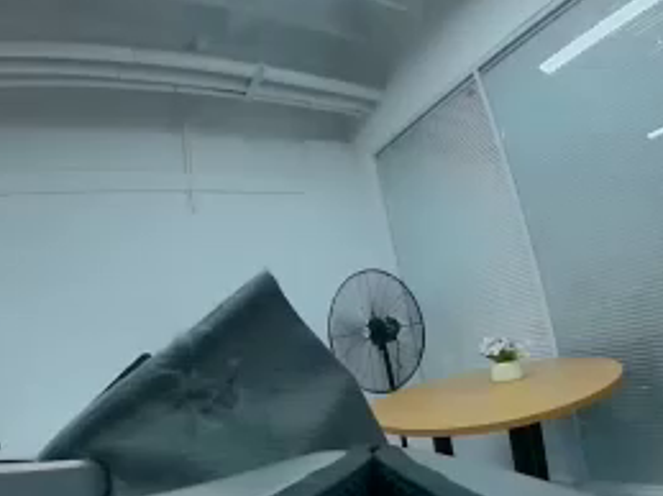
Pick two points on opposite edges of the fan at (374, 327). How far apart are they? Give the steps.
Physical span ≈ 71.6 cm
Edge pixels: (338, 291), (416, 369)
Apparent span = sqrt((416 - 338)^2 + (369 - 291)^2) = 110 px
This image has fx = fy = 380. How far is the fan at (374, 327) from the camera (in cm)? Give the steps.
Distance = focal length * physical span / apparent span = 380 * 71.6 / 110 = 247.3 cm
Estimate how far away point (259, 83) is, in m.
2.31
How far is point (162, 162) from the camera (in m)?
2.32
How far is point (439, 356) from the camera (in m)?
2.49
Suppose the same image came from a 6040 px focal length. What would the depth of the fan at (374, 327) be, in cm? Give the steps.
Distance = focal length * physical span / apparent span = 6040 * 71.6 / 110 = 3931.5 cm
